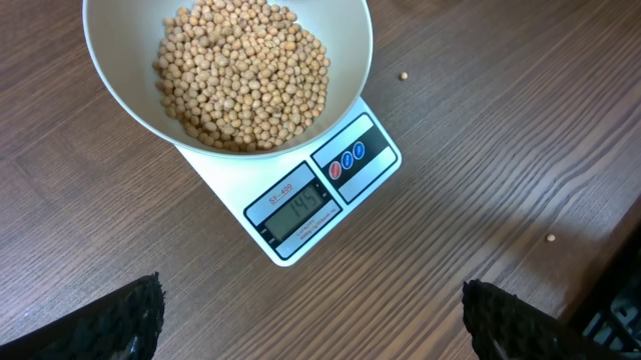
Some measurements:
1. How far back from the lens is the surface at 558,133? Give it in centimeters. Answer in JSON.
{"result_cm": 37.1}
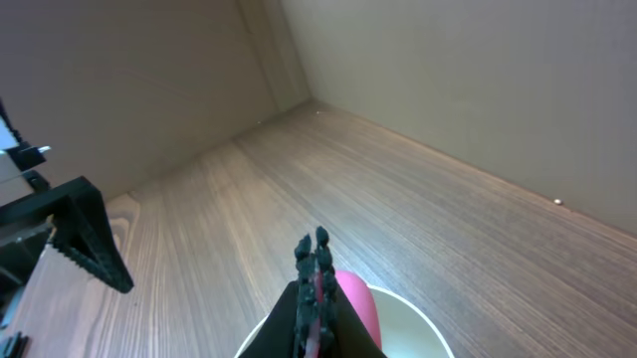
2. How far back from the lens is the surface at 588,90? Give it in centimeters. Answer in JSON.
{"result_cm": 30.1}
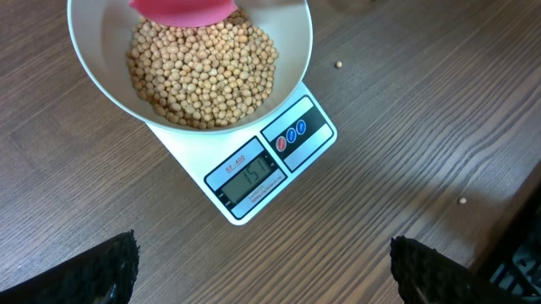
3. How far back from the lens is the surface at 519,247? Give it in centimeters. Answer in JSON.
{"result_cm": 33.6}
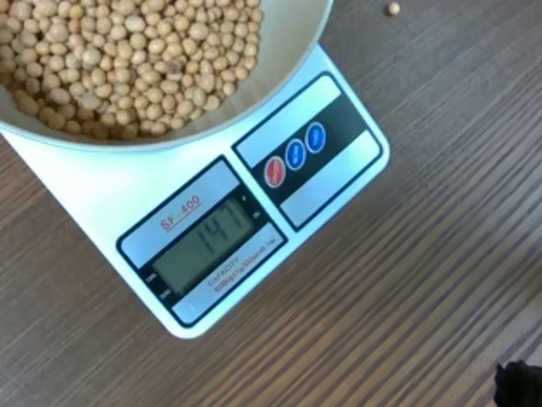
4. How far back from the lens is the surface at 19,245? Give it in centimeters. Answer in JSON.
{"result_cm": 26.6}
